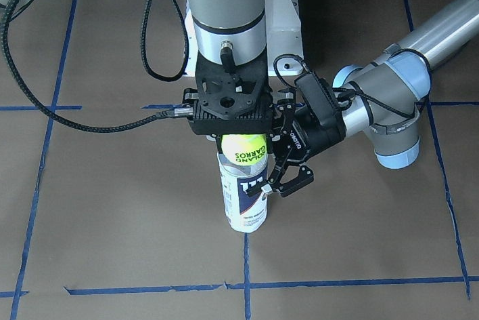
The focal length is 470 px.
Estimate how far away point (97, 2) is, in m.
1.104
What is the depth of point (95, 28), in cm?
106.8
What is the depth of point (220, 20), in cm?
44.3
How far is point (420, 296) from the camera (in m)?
0.844
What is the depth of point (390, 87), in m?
0.691
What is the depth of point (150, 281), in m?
0.835
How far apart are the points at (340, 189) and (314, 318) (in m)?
0.267
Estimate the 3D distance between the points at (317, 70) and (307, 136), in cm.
41.0
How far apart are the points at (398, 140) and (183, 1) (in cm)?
67.4
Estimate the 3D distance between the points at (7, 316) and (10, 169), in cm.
29.9
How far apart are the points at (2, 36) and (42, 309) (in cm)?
65.0
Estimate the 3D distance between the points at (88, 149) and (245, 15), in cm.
60.0
